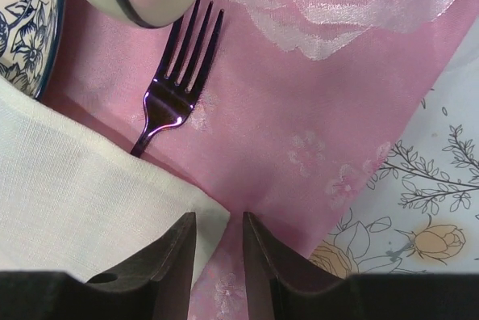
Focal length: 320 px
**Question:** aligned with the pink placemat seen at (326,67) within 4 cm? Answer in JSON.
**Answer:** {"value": false}

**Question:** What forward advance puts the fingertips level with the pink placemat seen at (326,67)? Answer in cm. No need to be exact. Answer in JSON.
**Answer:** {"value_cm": 3}

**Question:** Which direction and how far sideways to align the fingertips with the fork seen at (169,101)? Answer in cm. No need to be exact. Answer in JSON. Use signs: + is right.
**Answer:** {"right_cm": -2}

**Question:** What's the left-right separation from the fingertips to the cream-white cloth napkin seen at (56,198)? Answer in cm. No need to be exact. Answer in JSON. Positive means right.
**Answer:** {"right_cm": -9}

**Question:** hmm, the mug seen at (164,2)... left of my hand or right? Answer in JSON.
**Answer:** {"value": "left"}

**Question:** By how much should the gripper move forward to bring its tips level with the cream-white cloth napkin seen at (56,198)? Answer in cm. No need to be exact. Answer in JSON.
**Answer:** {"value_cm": 2}

